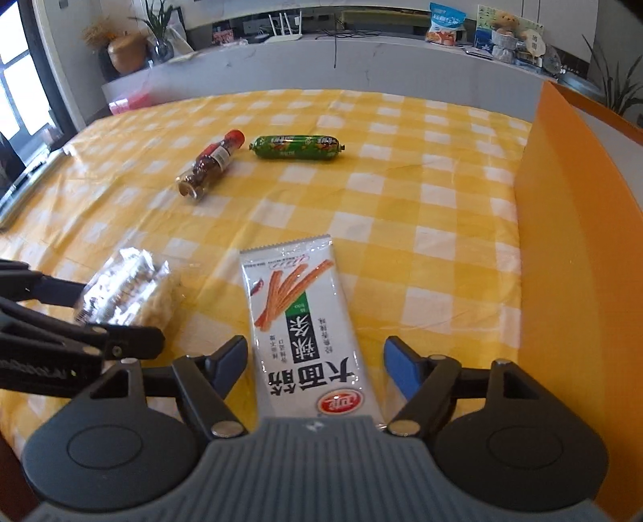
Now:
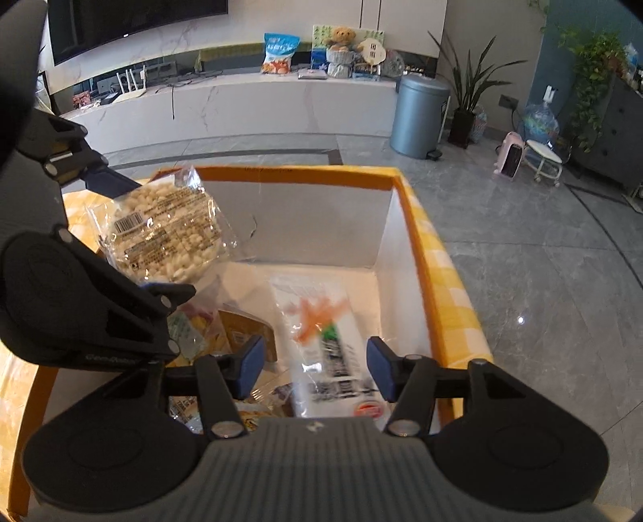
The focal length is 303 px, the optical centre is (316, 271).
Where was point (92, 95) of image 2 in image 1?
[236, 34]
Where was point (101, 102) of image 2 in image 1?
[250, 42]
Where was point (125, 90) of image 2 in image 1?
[278, 33]
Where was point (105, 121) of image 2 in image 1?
[254, 58]
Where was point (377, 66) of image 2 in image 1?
[538, 58]
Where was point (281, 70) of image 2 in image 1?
[446, 42]
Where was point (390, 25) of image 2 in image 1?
[548, 22]
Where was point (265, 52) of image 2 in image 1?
[430, 21]
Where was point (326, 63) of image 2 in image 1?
[490, 45]
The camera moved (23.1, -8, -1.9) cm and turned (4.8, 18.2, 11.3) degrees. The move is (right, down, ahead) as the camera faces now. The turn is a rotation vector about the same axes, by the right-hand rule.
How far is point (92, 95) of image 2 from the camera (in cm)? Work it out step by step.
Same point in image 1: (236, 34)
Lens distortion: too large to triangulate
Depth ≈ 128.3 cm
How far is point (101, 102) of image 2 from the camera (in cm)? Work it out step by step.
Same point in image 1: (250, 42)
Lens distortion: too large to triangulate
Depth ≈ 121.7 cm
